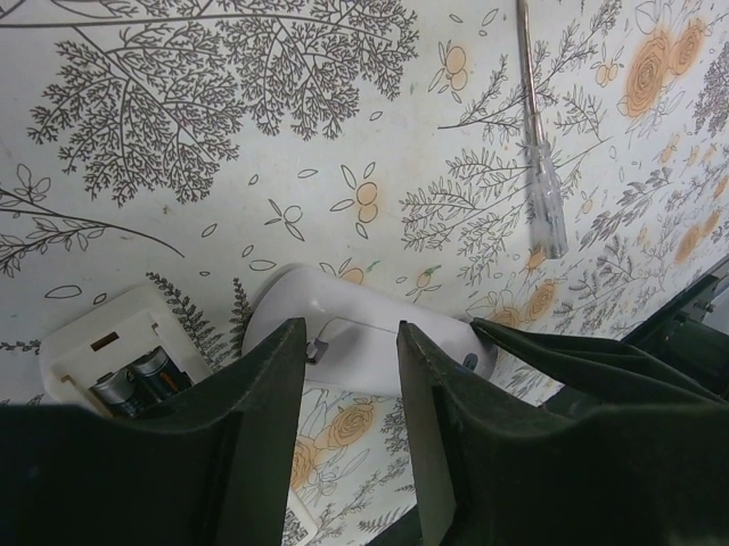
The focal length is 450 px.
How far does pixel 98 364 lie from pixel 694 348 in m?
0.50

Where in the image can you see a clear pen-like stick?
(545, 193)

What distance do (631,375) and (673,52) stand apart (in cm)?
20.2

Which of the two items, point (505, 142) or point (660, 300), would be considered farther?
point (660, 300)

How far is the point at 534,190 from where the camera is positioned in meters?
0.23

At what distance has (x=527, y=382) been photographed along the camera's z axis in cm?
32.4

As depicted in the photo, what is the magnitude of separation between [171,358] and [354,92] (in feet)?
0.34

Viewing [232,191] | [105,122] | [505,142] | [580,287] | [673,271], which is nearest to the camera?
[105,122]

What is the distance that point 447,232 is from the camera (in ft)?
0.68

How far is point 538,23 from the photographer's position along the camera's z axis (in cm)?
18.5

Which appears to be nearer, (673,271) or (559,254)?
(559,254)

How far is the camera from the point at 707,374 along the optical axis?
16.25 inches

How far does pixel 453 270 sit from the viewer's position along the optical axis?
22.0 cm

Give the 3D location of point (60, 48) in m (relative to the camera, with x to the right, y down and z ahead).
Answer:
(-0.069, -0.053, 0.103)

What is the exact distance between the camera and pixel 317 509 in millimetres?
237

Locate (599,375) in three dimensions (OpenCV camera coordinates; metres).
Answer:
(0.100, 0.041, 0.182)

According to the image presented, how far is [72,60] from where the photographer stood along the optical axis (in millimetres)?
105

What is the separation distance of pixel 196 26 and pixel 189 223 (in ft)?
0.18
